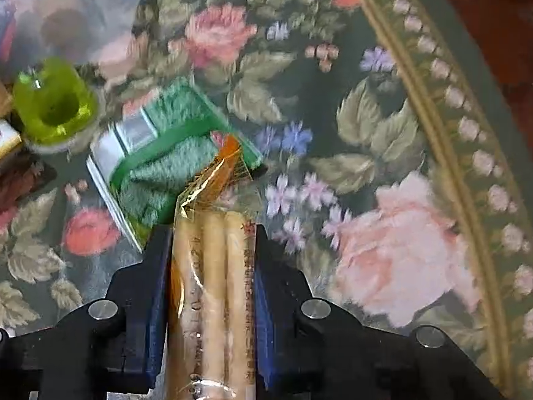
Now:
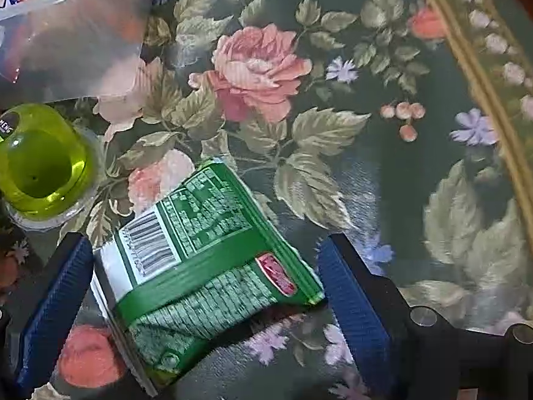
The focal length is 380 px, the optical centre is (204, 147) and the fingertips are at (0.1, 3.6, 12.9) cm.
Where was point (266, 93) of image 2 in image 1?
[223, 48]
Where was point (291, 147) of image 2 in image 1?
[239, 76]
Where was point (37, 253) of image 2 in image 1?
[52, 166]
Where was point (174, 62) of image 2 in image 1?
[157, 35]
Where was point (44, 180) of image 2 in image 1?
[59, 110]
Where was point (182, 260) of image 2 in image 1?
[159, 135]
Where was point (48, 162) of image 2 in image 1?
[63, 98]
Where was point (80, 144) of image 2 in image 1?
[87, 90]
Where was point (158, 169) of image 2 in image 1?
[145, 98]
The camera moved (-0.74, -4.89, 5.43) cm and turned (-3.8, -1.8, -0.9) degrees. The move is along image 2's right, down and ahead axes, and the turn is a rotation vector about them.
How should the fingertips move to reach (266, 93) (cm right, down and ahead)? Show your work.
Same point in image 1: (223, 48)
Lens distortion: small
Corrected for the turn = (223, 48) rotated by (3.8, 1.8, 0.9) degrees = (237, 21)
Disparity in y = 21 - 93 = -72 px
Pixels from centre = 21 - 147 = -126 px
Depth = (focal length * move down - pixels from centre * move ahead) / disparity = (380 * (-4.89) - (-126) * 5.43) / (-72) = (-1858.2 - (-684.18)) / (-72) = -1174.02 / (-72) = 16.3 cm
Right of the camera = (x - centre x) * depth / focal length = (266 - 204) * 16.3 / 380 = 2.7 cm
Down from the camera = (y - centre y) * depth / focal length = (93 - 147) * 16.3 / 380 = -2.3 cm
Offset = (right, down, depth) - fingertips = (2.7, -2.3, 16.3) - (0.1, 3.6, 12.9) = (2.6, -5.9, 3.4) cm
Between the fingers? no
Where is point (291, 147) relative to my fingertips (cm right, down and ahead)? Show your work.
Same point in image 1: (239, 76)
Lens distortion: small
Corrected for the turn = (239, 76) rotated by (3.8, 1.8, 0.9) degrees = (253, 50)
Disparity in y = 50 - 147 = -97 px
Pixels from centre = 50 - 147 = -97 px
Depth = (focal length * move down - pixels from centre * move ahead) / disparity = (380 * (-4.89) - (-97) * 5.43) / (-97) = (-1858.2 - (-526.71)) / (-97) = -1331.49 / (-97) = 13.7 cm
Right of the camera = (x - centre x) * depth / focal length = (291 - 204) * 13.7 / 380 = 3.1 cm
Down from the camera = (y - centre y) * depth / focal length = (147 - 147) * 13.7 / 380 = 0.0 cm
Offset = (right, down, depth) - fingertips = (3.1, 0.0, 13.7) - (0.1, 3.6, 12.9) = (3.0, -3.6, 0.8) cm
Between the fingers? no
